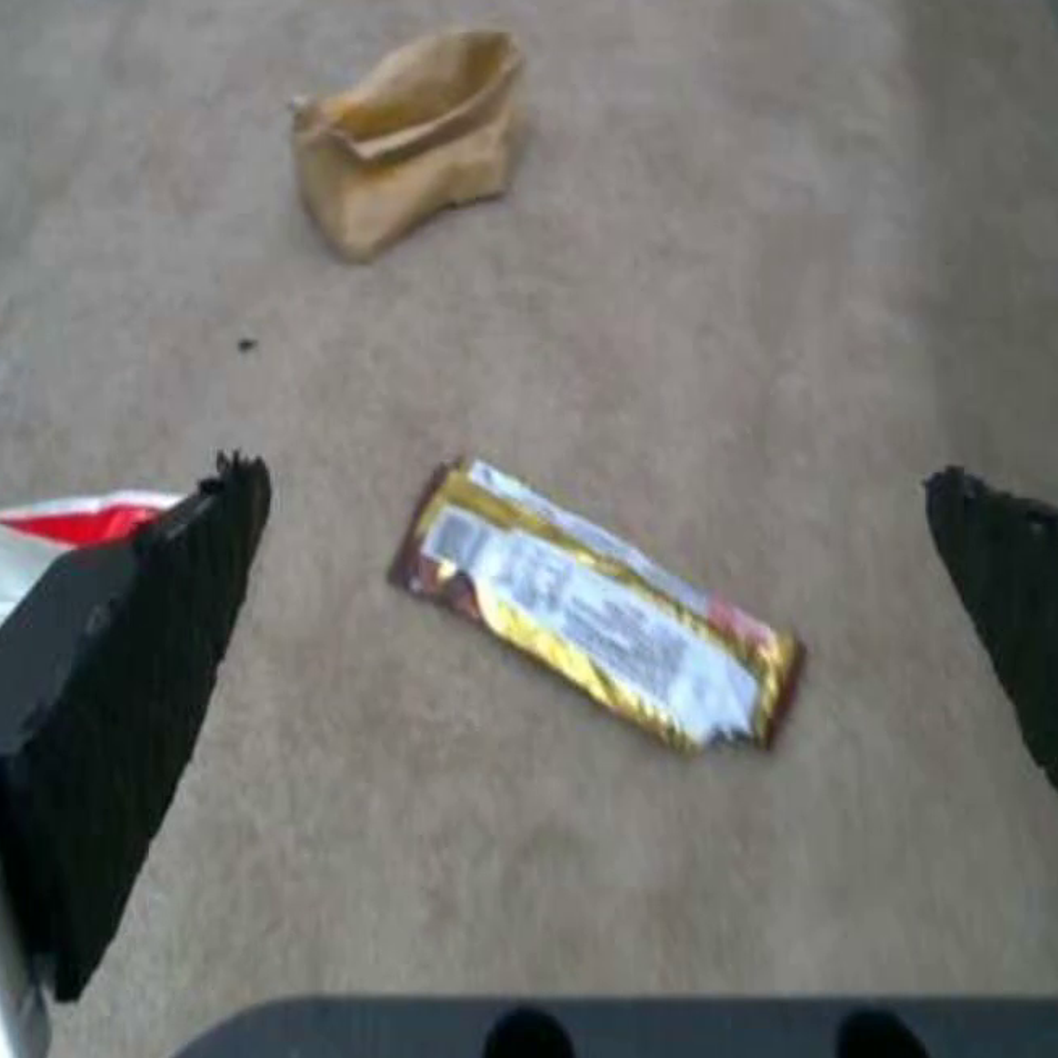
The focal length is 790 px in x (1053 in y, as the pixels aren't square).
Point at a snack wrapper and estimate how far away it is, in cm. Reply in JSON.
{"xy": [664, 652], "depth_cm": 38.0}
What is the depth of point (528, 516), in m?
0.42
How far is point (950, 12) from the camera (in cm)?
69.1
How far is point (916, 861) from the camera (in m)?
0.34
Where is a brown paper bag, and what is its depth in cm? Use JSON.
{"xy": [400, 148], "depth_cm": 54.3}
